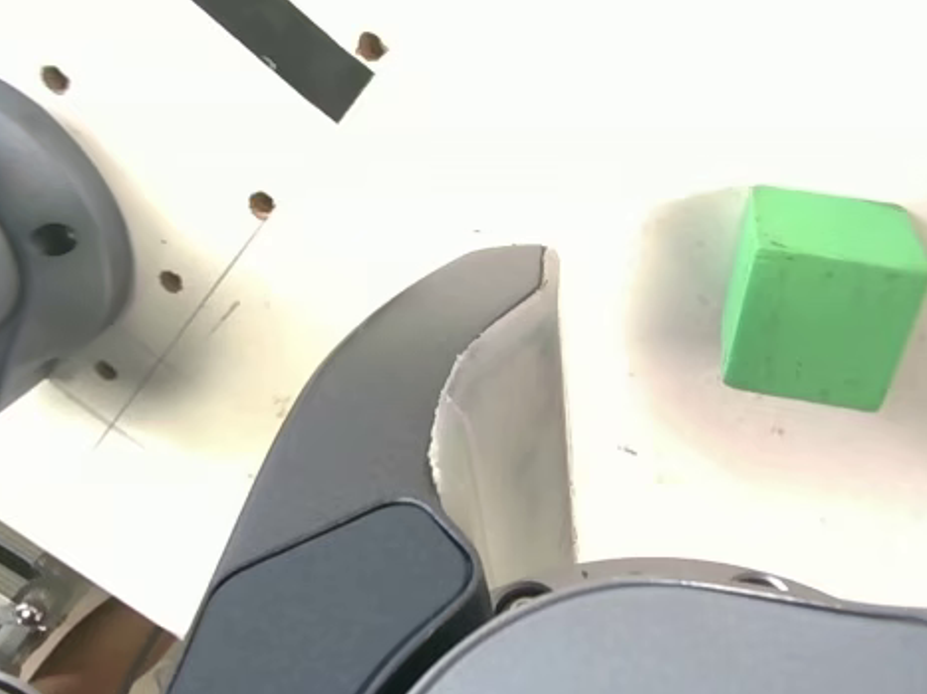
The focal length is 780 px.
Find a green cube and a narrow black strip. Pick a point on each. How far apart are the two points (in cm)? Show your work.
Green cube: pixel (828, 284), depth ~ 17.6 cm
Narrow black strip: pixel (282, 46), depth ~ 21.3 cm
Gap across the image ~ 15.3 cm
Depth gap = 21.3 - 17.6 = 3.7 cm
Distance = sqrt(gap across the image**2 + depth gap**2) = sqrt(15.3**2 + 3.7**2) = 15.7 cm
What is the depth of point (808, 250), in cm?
17.5
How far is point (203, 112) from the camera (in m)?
0.228
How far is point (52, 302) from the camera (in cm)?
25.3
